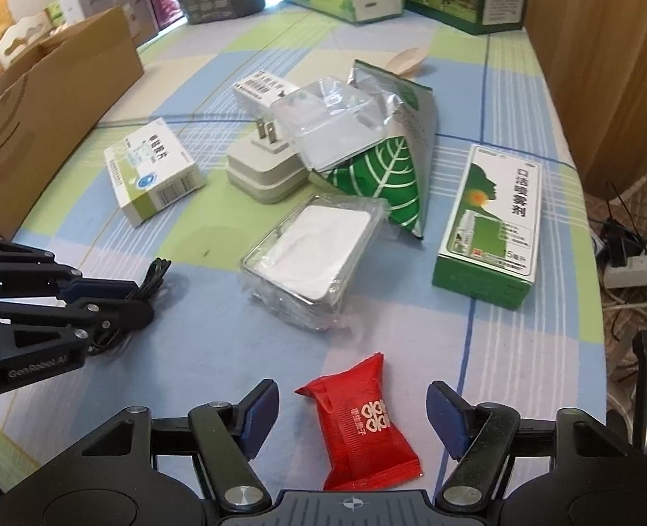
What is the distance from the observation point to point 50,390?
0.662 ft

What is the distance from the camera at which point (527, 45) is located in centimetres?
42.1

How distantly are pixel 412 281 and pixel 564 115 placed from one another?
699 mm

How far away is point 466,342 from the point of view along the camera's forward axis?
0.195 m

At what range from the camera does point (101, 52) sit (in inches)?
14.91

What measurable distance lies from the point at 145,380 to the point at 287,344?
0.092 m

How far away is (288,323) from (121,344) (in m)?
0.115

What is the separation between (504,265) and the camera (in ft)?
0.607

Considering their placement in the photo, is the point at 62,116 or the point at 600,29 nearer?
the point at 62,116

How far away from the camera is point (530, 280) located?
0.178m

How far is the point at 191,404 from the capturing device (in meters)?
0.190

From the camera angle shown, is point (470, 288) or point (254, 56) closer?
point (470, 288)

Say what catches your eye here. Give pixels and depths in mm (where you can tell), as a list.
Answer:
- cardboard box (39,118)
- green spray box (495,225): 202 mm
- red sachet (366,426): 145 mm

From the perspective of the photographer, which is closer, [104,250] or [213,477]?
[213,477]

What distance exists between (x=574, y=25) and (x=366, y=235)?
26.37 inches

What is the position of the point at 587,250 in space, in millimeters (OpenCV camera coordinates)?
(189, -14, 221)

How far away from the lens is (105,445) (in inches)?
2.70

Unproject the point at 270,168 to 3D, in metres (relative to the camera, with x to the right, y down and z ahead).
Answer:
(-0.037, -0.067, 0.257)
